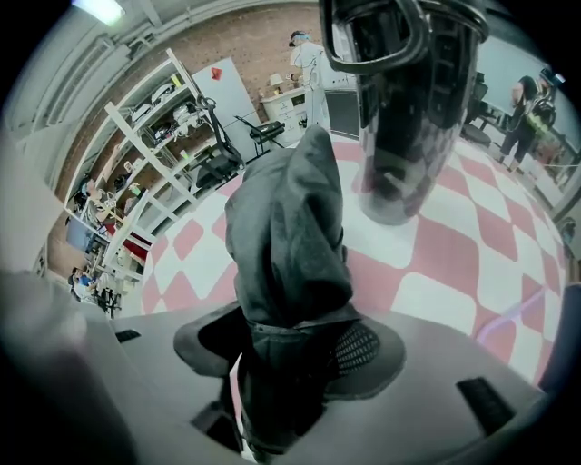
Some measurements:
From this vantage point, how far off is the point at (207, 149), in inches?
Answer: 60.3 inches
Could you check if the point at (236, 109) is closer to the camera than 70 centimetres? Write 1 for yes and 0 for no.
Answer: 0
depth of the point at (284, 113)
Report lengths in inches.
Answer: 69.8 inches
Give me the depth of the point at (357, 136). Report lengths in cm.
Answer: 21.9 centimetres
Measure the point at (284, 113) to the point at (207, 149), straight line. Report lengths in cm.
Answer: 128.7 centimetres
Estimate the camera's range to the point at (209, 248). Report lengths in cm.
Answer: 20.0 centimetres
